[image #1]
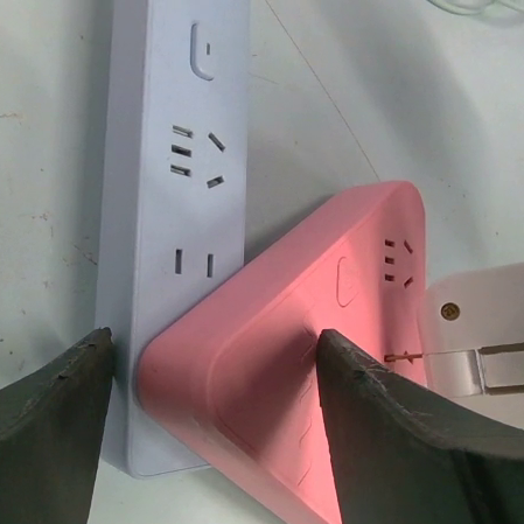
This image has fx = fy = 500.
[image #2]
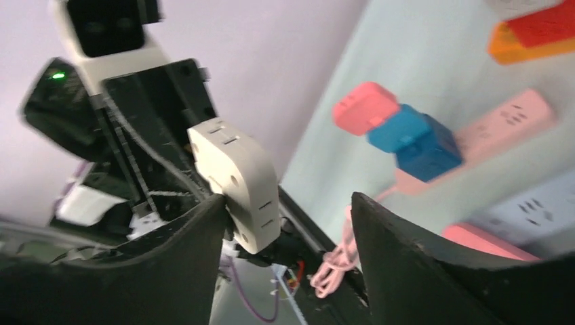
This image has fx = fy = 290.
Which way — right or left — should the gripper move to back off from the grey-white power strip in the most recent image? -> left
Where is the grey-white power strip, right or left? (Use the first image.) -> left
